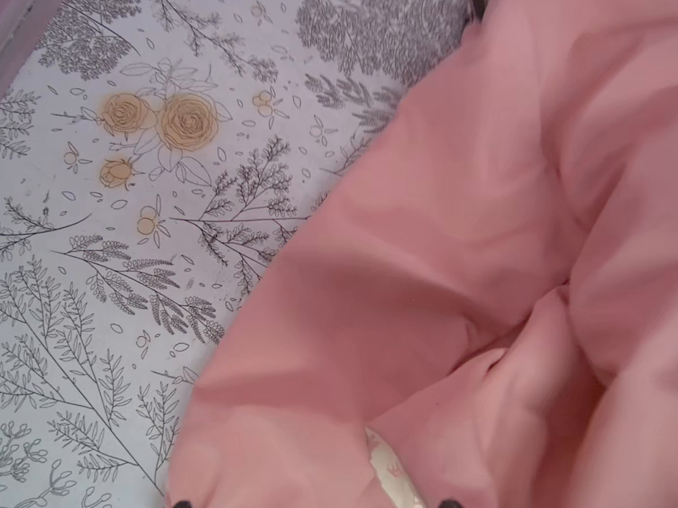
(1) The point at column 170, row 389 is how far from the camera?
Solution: 8 inches
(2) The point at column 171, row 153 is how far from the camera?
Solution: 10 inches
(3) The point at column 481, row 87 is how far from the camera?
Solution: 10 inches
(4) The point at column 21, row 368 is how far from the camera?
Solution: 8 inches
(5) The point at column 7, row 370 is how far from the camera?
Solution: 8 inches
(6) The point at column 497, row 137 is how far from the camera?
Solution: 10 inches
